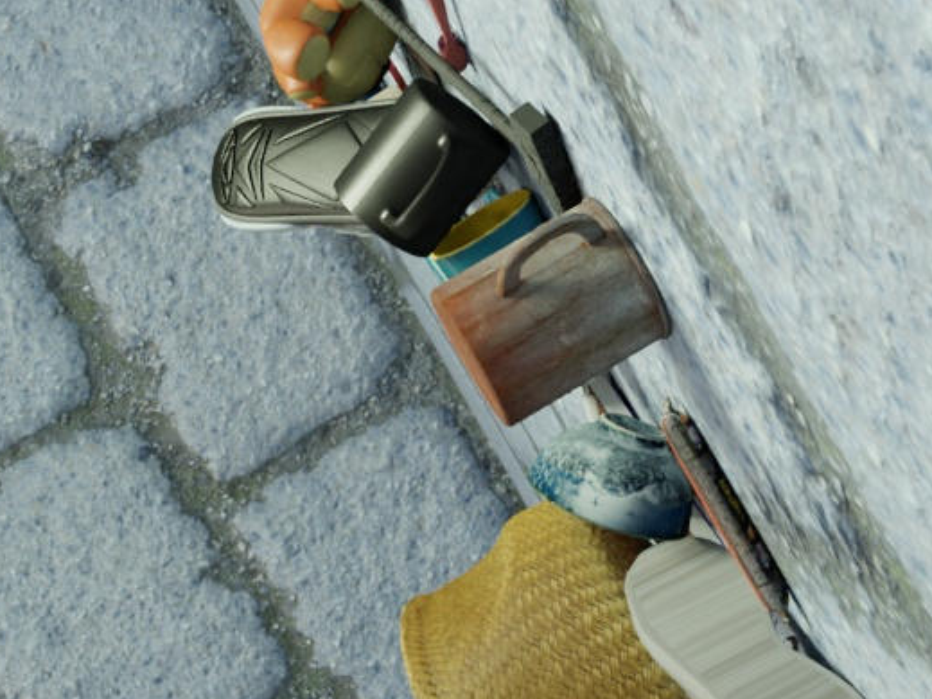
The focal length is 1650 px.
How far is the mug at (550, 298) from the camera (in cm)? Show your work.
Edges: (463, 365), (642, 259)
Real size across the line of sight ≈ 11.2 cm
Apparent size = √((642 - 463)² + (365 - 259)²) = 208 px
Distance = focal length × real size / apparent size = 1650 × 11.2 / 208 = 88.8 cm
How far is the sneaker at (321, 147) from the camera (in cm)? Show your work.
Edges: (216, 145), (498, 169)
Real size across the line of sight ≈ 21.0 cm
Apparent size = √((498 - 216)² + (169 - 145)²) = 283 px
Distance = focal length × real size / apparent size = 1650 × 21.0 / 283 = 122.4 cm
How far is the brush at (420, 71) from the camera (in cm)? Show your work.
Edges: (408, 45), (486, 202)
Real size across the line of sight ≈ 13.2 cm
Apparent size = √((486 - 408)² + (202 - 45)²) = 175 px
Distance = focal length × real size / apparent size = 1650 × 13.2 / 175 = 124.5 cm
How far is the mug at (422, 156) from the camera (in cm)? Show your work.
Edges: (472, 108), (372, 233)
Real size across the line of sight ≈ 10.0 cm
Apparent size = √((472 - 372)² + (233 - 108)²) = 160 px
Distance = focal length × real size / apparent size = 1650 × 10.0 / 160 = 103.1 cm
